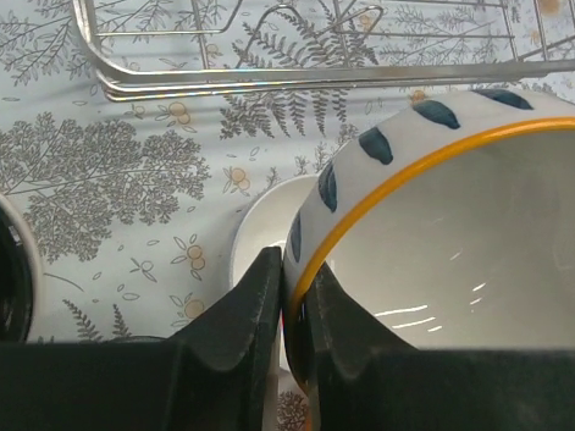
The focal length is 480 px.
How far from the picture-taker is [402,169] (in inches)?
3.86

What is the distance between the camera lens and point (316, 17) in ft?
1.225

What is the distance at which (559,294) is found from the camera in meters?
0.156

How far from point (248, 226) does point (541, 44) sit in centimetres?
41.2

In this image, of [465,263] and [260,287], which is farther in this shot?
[465,263]

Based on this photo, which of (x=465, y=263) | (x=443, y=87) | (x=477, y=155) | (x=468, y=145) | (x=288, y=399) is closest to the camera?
(x=468, y=145)

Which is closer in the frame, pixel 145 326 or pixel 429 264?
pixel 429 264

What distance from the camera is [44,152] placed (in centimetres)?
28.3

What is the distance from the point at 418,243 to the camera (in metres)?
0.167

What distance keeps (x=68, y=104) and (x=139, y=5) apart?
0.272 feet

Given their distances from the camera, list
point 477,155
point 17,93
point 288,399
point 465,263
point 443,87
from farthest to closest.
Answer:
1. point 443,87
2. point 288,399
3. point 17,93
4. point 465,263
5. point 477,155

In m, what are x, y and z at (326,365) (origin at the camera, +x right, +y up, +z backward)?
(0.005, -0.021, -0.066)

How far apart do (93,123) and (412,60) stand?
26.9 centimetres

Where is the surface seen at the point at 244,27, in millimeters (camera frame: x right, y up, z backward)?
(-31, 137, -346)

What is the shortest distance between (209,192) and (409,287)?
0.185 metres

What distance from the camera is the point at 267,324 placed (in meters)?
0.093

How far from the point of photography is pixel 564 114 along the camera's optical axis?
0.322 feet

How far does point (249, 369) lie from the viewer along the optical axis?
0.223ft

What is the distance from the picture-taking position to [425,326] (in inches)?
6.84

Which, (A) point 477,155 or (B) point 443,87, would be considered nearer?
(A) point 477,155

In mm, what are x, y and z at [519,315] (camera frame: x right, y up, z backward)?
(80, -35, -164)

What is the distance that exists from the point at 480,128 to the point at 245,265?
193 millimetres

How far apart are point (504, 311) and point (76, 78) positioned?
0.269m
